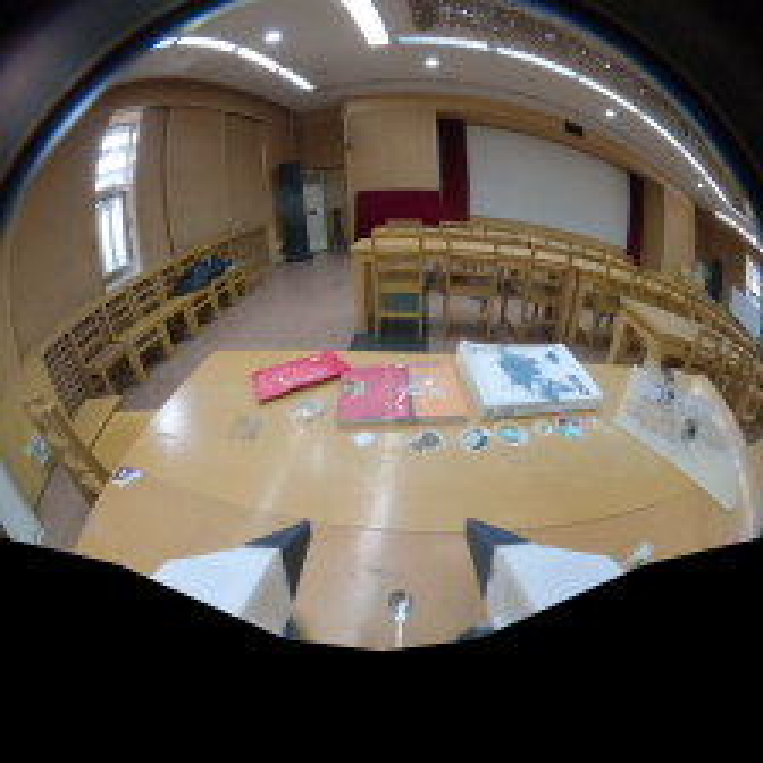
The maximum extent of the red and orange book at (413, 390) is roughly 22.6 cm.
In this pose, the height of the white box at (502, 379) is 3.6 cm.
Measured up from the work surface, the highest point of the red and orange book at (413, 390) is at 2.0 cm.
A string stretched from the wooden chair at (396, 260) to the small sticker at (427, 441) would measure 185.0 cm.
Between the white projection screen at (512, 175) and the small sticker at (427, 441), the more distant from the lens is the white projection screen.
